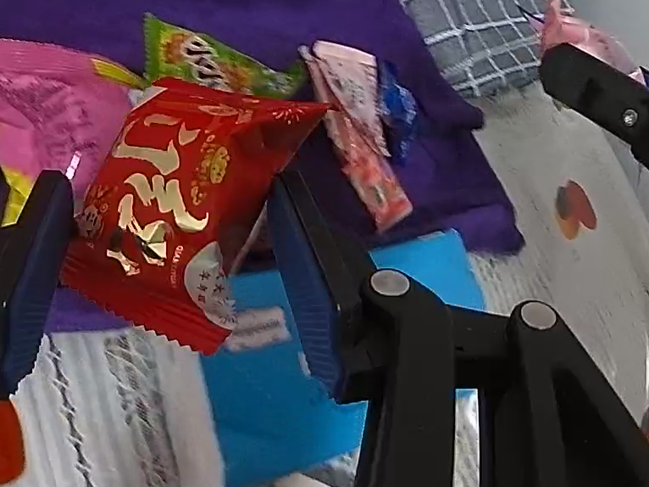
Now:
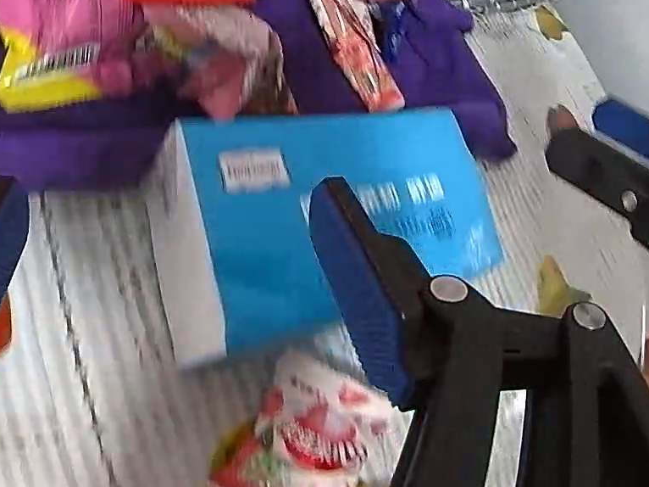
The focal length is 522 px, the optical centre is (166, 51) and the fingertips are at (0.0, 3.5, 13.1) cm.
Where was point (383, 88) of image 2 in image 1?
[391, 199]
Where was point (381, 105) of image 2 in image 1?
[389, 216]
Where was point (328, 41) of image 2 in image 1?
[337, 154]
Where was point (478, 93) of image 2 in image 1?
[486, 192]
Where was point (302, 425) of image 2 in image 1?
out of view
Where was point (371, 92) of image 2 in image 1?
[379, 205]
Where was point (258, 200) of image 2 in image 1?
[260, 353]
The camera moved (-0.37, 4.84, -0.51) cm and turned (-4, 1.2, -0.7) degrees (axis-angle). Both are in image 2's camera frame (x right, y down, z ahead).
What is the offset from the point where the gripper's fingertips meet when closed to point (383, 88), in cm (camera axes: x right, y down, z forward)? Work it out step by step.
Same point in image 1: (391, 199)
Lens distortion: too large to triangulate
Depth ≈ 29.7 cm
Right of the camera ≈ 13.1 cm
Down from the camera ≈ 2.3 cm
From the fingertips = (right, down, depth) - fingertips = (13.1, 2.3, 29.7) - (0.0, 3.5, 13.1) = (13.1, -1.2, 16.6) cm
Between the fingers? no
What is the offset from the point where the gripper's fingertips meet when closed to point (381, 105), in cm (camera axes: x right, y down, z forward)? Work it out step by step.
Same point in image 1: (389, 216)
Lens distortion: too large to triangulate
Depth ≈ 29.5 cm
Right of the camera ≈ 13.0 cm
Down from the camera ≈ 3.3 cm
From the fingertips = (right, down, depth) - fingertips = (13.0, 3.3, 29.5) - (0.0, 3.5, 13.1) = (13.0, -0.2, 16.4) cm
Between the fingers? no
